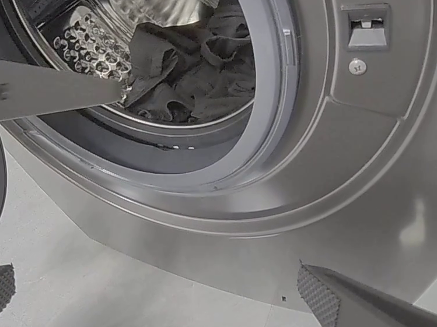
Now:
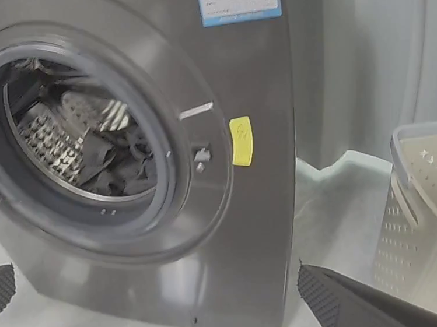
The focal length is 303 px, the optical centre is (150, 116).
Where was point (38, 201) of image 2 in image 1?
[61, 128]
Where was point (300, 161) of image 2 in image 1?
hidden
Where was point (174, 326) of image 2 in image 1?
[252, 298]
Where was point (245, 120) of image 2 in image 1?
out of view
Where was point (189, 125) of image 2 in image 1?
out of view
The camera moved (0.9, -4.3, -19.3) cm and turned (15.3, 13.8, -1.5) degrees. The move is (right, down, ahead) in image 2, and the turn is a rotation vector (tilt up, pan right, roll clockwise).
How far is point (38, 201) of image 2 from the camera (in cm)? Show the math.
In image 1: (61, 128)
Lens distortion: too large to triangulate
Depth by eye: about 49.5 cm
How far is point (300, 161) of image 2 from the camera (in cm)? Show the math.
In image 1: hidden, so can't triangulate
Depth by eye: about 88.8 cm
